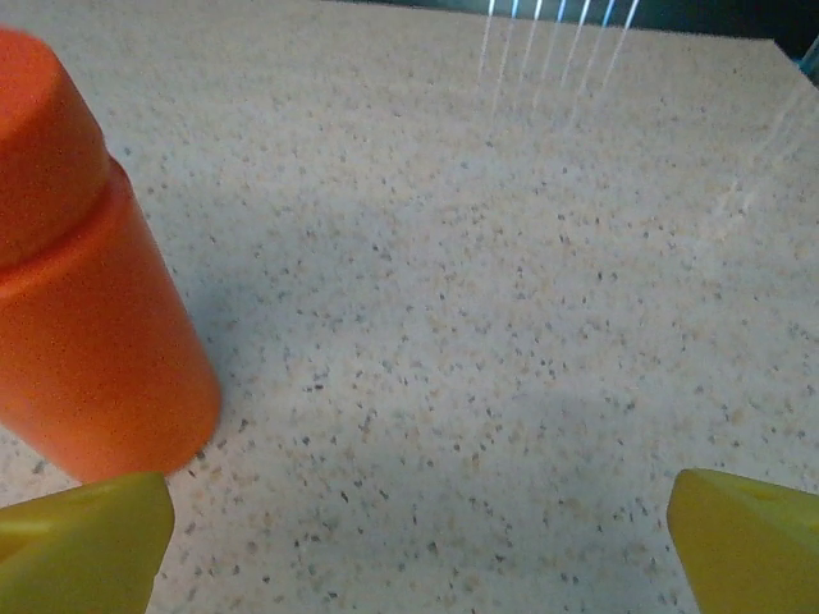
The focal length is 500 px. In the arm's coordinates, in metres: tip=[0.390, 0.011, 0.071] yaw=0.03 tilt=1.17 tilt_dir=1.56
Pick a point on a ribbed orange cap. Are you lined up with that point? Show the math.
Ribbed orange cap: at (53, 146)
Spot straight below the gripper: (399, 578)
Error right in the image ≈ -0.063 m
Error up in the image ≈ 0.039 m
Image right, in the arm's axes = (cos(yaw), sin(yaw)) = (cos(0.03), sin(0.03)) = (1.000, 0.030)
Image up, in the arm's axes = (-sin(yaw), cos(yaw)) = (-0.030, 1.000)
Move = error right × image right + error up × image up = -0.063 × (1.000, 0.030) + 0.039 × (-0.030, 1.000) = (-0.064, 0.037) m
New position = tip + move = (0.390, 0.011) + (-0.064, 0.037) = (0.326, 0.048) m
Distance to move = √((-0.064)² + 0.037²) = 0.074 m
Lined up (within 0.02 m)? 0.074 ≥ 0.02, so no
